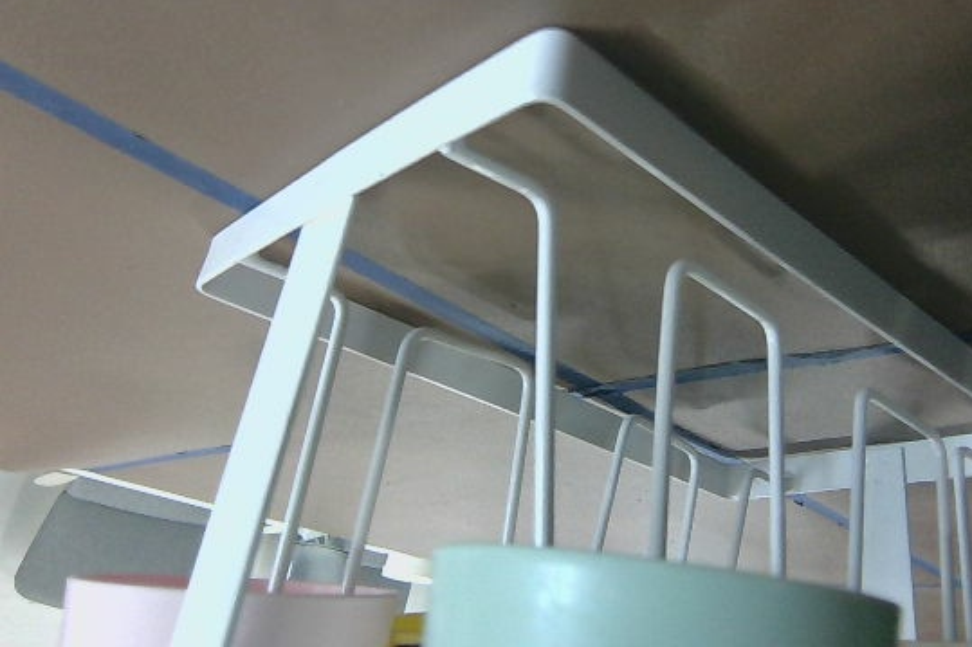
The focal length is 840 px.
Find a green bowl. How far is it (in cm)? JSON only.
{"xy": [527, 597], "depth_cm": 9.5}
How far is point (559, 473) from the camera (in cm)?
38.9
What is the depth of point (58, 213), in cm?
21.2
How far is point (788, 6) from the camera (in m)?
0.126
